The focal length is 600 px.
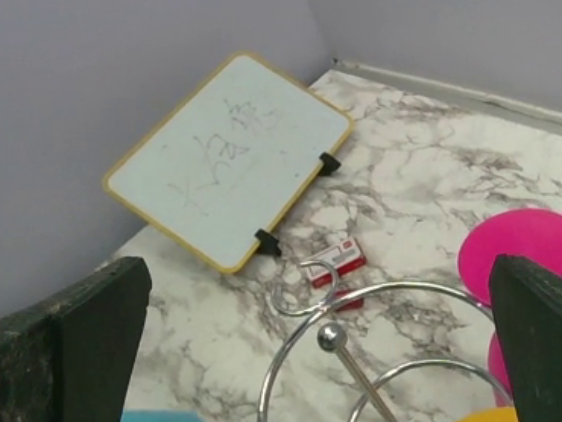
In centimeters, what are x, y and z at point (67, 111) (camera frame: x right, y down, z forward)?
(-28.9, -13.6, 84.5)

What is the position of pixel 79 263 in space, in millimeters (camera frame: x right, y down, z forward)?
(-300, 78, 936)

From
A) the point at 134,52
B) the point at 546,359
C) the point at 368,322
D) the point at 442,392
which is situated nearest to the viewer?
the point at 546,359

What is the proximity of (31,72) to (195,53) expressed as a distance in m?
0.24

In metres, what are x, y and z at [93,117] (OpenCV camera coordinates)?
(-0.262, -0.132, 0.870)

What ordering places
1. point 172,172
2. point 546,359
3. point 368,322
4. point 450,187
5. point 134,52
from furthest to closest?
point 134,52, point 172,172, point 450,187, point 368,322, point 546,359

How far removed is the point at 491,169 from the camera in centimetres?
71.8

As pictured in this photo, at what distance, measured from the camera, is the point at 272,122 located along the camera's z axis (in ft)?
2.75

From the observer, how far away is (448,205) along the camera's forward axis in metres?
0.70

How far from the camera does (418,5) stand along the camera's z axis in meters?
0.81

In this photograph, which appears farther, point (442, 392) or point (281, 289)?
point (281, 289)

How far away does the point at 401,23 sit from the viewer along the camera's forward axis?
2.832 ft

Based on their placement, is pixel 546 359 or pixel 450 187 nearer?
pixel 546 359

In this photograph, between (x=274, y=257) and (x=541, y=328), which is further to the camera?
(x=274, y=257)

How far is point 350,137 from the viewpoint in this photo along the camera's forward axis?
2.877 ft

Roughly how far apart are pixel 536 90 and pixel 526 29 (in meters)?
0.09

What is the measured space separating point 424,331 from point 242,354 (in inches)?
8.18

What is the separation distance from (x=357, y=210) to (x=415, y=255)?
4.58 inches

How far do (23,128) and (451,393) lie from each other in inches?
24.83

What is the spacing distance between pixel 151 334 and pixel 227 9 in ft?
1.64

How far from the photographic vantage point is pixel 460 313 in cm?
59.9

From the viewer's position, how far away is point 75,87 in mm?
839

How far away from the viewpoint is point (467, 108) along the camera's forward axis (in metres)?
0.82
